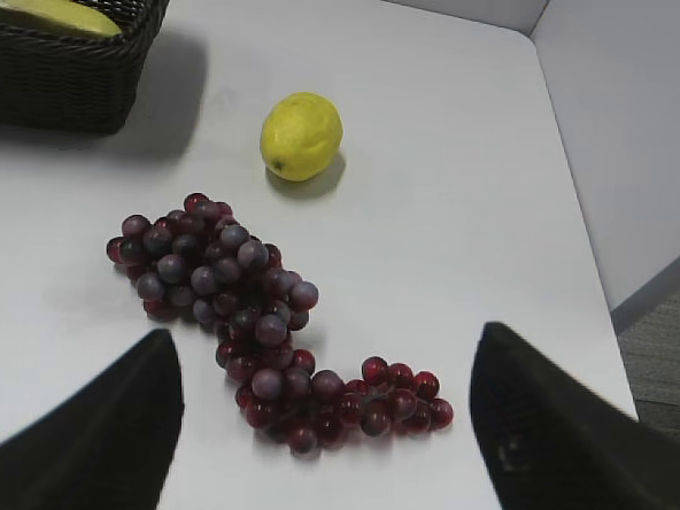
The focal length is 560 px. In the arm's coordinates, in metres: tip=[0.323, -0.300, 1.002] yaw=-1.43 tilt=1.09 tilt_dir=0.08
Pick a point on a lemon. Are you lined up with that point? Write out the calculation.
Lemon: pixel (301, 137)
Where the gripper would land if lowered vertically: below the picture
Error right in the picture ≈ 0.002 m
Error up in the picture ≈ 0.256 m
Picture right, in the arm's axes = (cos(yaw), sin(yaw)) = (cos(-1.43), sin(-1.43)) = (0.140, -0.990)
Picture up, in the arm's axes = (-sin(yaw), cos(yaw)) = (0.990, 0.140)
Move = error right · picture right + error up · picture up = 0.002 · (0.140, -0.990) + 0.256 · (0.990, 0.140) = (0.254, 0.034) m
Target = tip + move = (0.323, -0.300) + (0.254, 0.034) = (0.577, -0.266) m
Length of the move = √(0.254² + 0.034²) = 0.256 m
Lined up (within 0.02 m)? 0.256 ≥ 0.02, so no
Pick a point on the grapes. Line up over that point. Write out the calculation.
Grapes: pixel (255, 311)
Where the gripper would land if lowered vertically: below the picture
Error right in the picture ≈ -0.021 m
Error up in the picture ≈ 0.114 m
Picture right, in the arm's axes = (cos(yaw), sin(yaw)) = (cos(-1.43), sin(-1.43)) = (0.140, -0.990)
Picture up, in the arm's axes = (-sin(yaw), cos(yaw)) = (0.990, 0.140)
Move = error right · picture right + error up · picture up = -0.021 · (0.140, -0.990) + 0.114 · (0.990, 0.140) = (0.110, 0.037) m
Target = tip + move = (0.323, -0.300) + (0.110, 0.037) = (0.433, -0.263) m
Length of the move = √(0.110² + 0.037²) = 0.116 m
Lined up before moving (within 0.02 m)? 0.116 ≥ 0.02, so no
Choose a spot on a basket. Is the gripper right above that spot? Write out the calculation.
Basket: pixel (60, 80)
Where the gripper would land if lowered vertically: below the picture
Error right in the picture ≈ -0.161 m
Error up in the picture ≈ 0.273 m
Picture right, in the arm's axes = (cos(yaw), sin(yaw)) = (cos(-1.43), sin(-1.43)) = (0.140, -0.990)
Picture up, in the arm's axes = (-sin(yaw), cos(yaw)) = (0.990, 0.140)
Move = error right · picture right + error up · picture up = -0.161 · (0.140, -0.990) + 0.273 · (0.990, 0.140) = (0.248, 0.198) m
Target = tip + move = (0.323, -0.300) + (0.248, 0.198) = (0.571, -0.102) m
Length of the move = √(0.248² + 0.198²) = 0.317 m
Lined up (within 0.02 m)? 0.317 ≥ 0.02, so no
